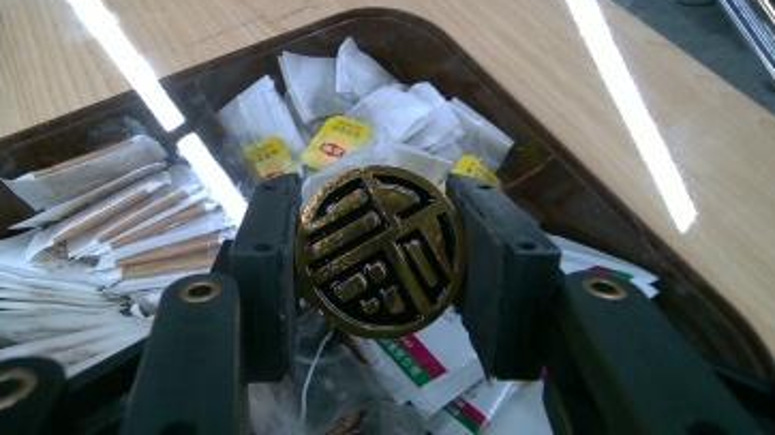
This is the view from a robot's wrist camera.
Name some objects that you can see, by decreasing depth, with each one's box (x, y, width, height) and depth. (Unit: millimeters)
1. white paper packet: [336, 36, 60, 67]; 256 mm
2. white paper packet: [278, 51, 75, 73]; 244 mm
3. white paper packet: [218, 75, 88, 81]; 235 mm
4. white tea bag: [450, 99, 64, 72]; 235 mm
5. white tea bag: [402, 81, 63, 69]; 229 mm
6. white tea bag: [345, 86, 85, 55]; 229 mm
7. white tea bag: [390, 144, 62, 40]; 213 mm
8. white paper packet: [550, 236, 107, 62]; 211 mm
9. white paper packet: [26, 171, 145, 88]; 207 mm
10. white paper packet: [2, 135, 165, 75]; 206 mm
11. white paper packet: [11, 163, 156, 66]; 203 mm
12. white paper packet: [353, 309, 131, 109]; 173 mm

